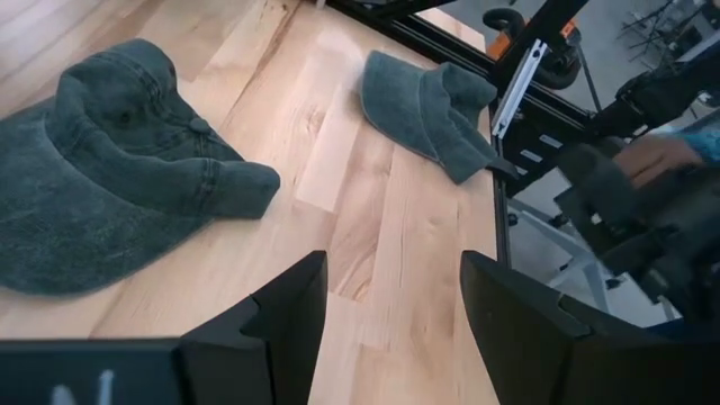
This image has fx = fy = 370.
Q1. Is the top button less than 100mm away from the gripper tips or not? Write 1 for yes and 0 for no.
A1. 0

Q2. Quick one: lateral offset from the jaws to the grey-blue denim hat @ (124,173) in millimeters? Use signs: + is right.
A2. -172

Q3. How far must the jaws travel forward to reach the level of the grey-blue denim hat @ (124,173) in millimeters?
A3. 140

